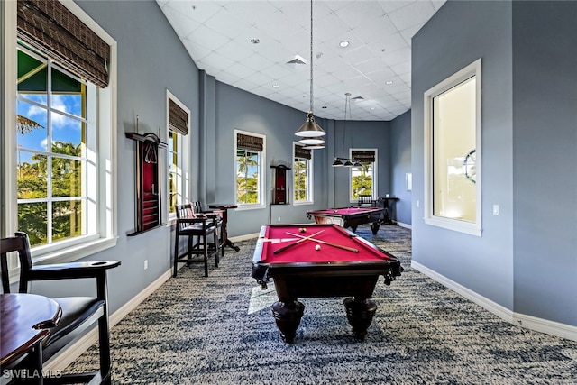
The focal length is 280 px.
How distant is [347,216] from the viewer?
18.4 feet

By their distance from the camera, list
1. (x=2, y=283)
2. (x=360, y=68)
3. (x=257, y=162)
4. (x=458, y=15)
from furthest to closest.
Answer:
(x=257, y=162) > (x=360, y=68) > (x=458, y=15) > (x=2, y=283)

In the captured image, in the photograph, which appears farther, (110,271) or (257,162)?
(257,162)

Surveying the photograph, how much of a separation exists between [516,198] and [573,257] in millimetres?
622

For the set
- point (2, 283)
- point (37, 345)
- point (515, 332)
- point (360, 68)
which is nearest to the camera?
point (37, 345)

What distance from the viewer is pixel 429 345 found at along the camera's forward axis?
2.21m

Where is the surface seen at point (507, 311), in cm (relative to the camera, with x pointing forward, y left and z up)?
(264, -208, -113)

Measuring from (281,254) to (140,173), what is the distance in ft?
6.43

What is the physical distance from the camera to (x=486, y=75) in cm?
289

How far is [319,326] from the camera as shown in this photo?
8.25 feet

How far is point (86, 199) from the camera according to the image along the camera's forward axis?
2.48 metres

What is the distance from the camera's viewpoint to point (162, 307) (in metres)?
2.93

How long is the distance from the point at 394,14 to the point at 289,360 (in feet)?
13.9

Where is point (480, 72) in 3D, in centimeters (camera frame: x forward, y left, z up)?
(296, -204, 128)

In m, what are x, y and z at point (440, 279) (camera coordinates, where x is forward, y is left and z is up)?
(3.66, -2.01, -1.14)

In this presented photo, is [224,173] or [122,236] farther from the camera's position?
[224,173]

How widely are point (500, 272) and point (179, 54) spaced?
16.7ft

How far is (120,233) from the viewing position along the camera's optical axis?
8.95 feet

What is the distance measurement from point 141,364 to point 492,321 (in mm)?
3053

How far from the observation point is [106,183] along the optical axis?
2562mm

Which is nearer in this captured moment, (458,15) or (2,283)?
(2,283)

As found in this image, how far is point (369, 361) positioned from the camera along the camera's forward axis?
2023 millimetres

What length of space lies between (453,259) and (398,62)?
3.63 m
